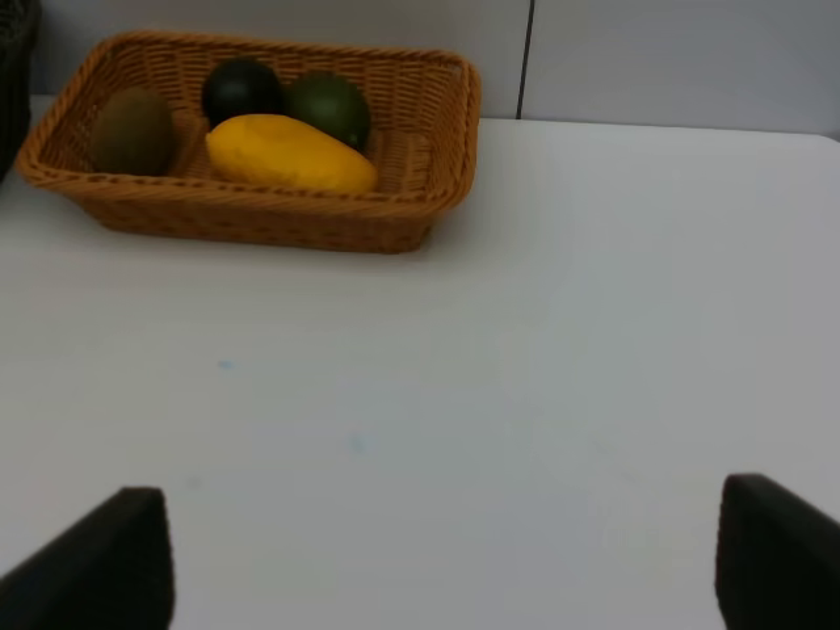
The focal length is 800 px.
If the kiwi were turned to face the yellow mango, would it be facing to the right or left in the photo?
Right
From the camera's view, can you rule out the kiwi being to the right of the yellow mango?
Yes
